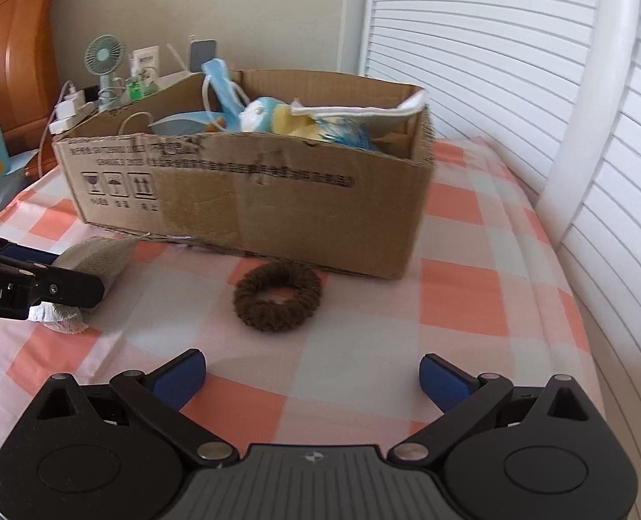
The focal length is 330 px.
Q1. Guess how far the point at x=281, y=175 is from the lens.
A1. roughly 15.6 cm

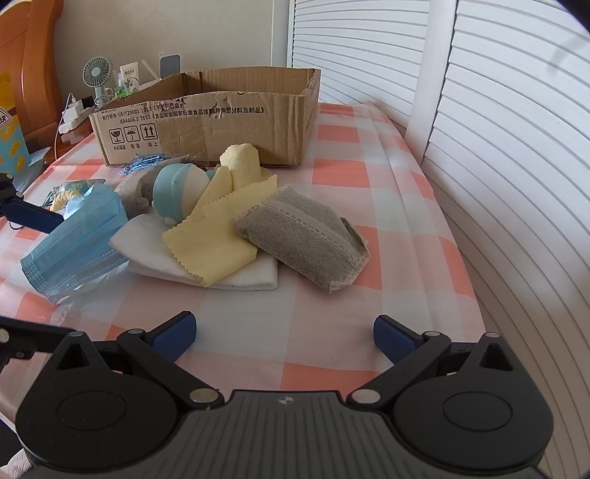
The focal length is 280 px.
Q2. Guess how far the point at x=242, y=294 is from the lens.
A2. roughly 16.2 cm

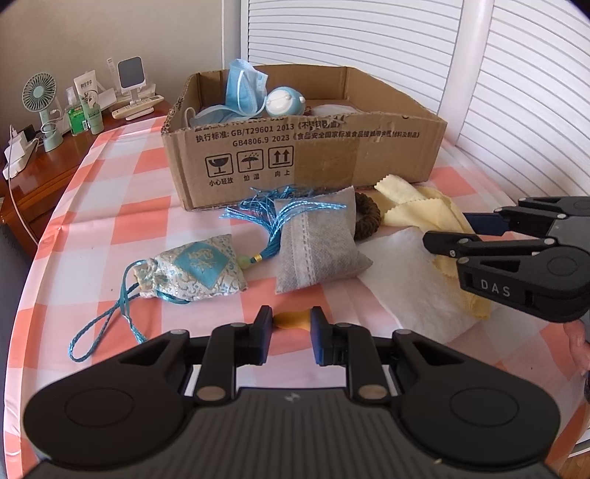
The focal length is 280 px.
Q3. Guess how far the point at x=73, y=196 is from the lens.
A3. roughly 23.4 cm

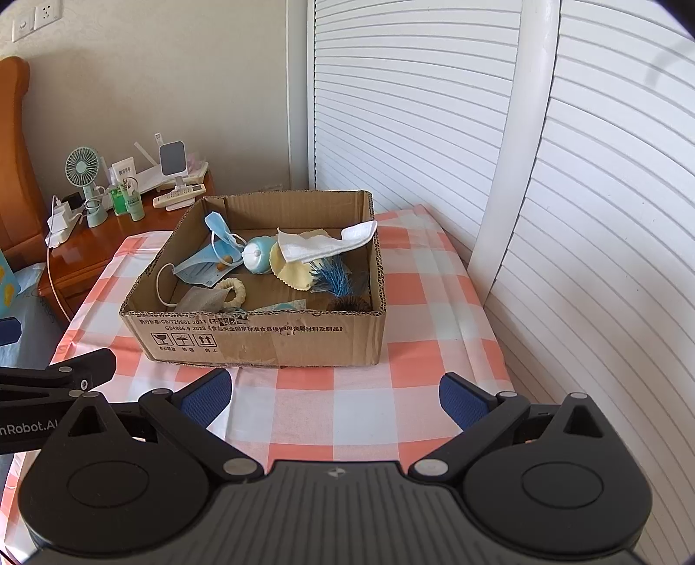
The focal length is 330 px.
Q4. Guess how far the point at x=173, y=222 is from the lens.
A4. roughly 63.0 cm

